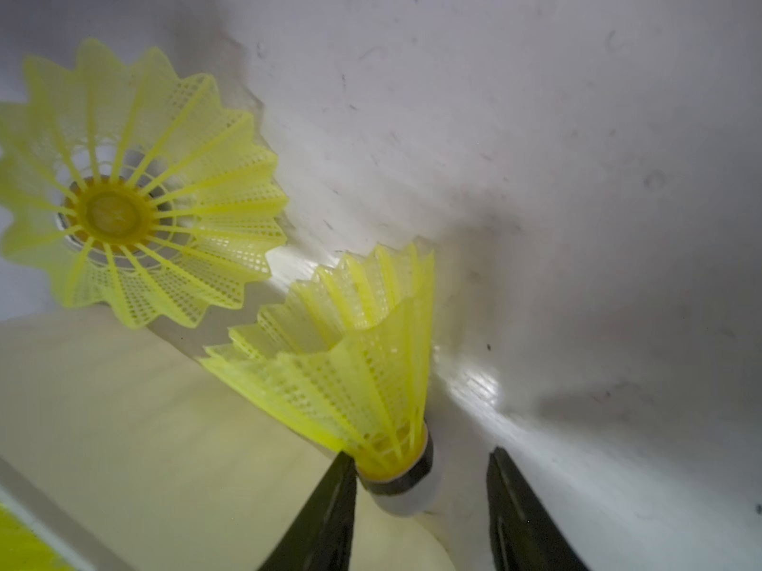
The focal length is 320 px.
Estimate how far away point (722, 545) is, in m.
0.099
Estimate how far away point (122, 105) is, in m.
0.096
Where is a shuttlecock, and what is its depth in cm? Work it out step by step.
Position in the image: (130, 177)
Edges: (50, 279), (216, 86)
Size in the image = sqrt((216 - 50)^2 + (279 - 86)^2) = 255 px
Actual size ≈ 8.6 cm
Distance from the camera = focal length * actual size / size in the image = 320 * 8.6 / 255 = 10.8 cm
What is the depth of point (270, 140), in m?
0.102
